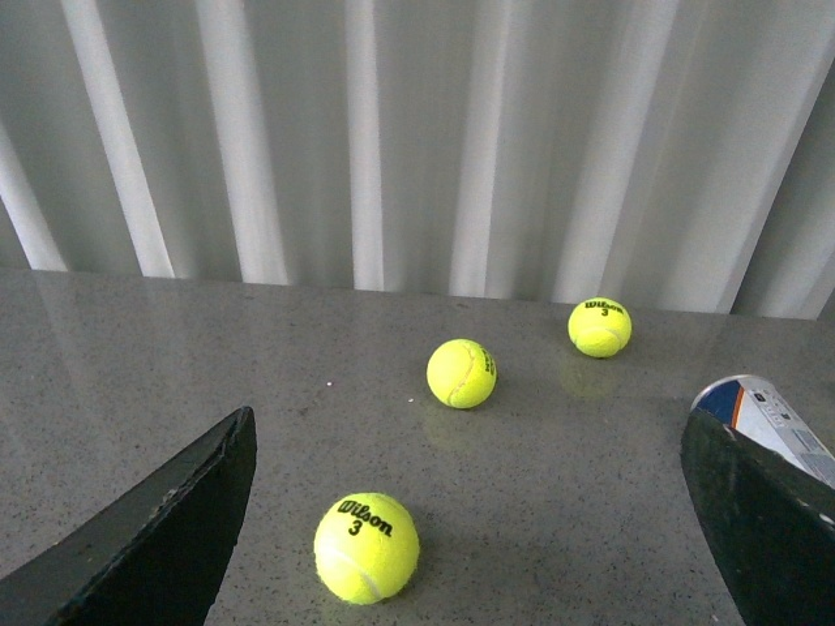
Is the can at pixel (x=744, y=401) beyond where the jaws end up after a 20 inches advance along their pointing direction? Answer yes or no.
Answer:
No.
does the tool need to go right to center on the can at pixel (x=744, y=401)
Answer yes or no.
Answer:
Yes.
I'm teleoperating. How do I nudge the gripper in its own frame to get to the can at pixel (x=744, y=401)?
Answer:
Right: 9.2 inches; down: 6.8 inches; forward: 8.8 inches.
